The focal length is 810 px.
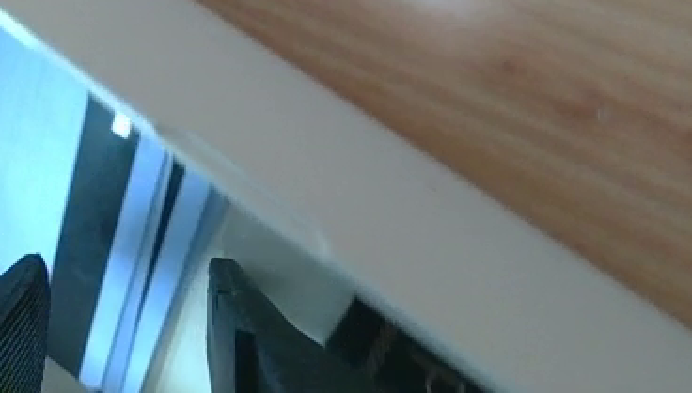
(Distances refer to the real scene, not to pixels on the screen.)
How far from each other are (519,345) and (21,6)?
75 millimetres

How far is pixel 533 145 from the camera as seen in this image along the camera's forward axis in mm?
125

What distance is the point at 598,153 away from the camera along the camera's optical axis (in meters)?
0.12

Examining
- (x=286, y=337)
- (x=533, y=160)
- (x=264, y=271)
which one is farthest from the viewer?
(x=264, y=271)

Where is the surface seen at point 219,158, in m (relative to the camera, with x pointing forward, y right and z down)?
(0.096, -0.015, -0.005)

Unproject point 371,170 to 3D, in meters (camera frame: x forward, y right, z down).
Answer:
(0.116, 0.003, -0.004)

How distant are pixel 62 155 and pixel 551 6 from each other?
90 millimetres

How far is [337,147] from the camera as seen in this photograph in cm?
11.5

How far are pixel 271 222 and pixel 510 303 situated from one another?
3.2 centimetres

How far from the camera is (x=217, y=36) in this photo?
0.409ft

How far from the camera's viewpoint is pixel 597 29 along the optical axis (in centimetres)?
11.6

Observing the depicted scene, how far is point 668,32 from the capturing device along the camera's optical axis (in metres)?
0.11

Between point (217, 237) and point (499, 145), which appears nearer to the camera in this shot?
point (499, 145)

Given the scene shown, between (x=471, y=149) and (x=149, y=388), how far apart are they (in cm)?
8.7

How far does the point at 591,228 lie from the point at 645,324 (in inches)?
0.58

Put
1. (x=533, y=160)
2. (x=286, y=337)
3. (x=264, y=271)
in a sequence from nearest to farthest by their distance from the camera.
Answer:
(x=286, y=337), (x=533, y=160), (x=264, y=271)

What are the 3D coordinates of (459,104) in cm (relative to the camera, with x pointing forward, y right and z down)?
(12.7, 1.6, -1.4)

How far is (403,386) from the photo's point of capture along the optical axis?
13.9 cm

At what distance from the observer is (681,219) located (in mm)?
121

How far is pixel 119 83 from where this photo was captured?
9.8 cm
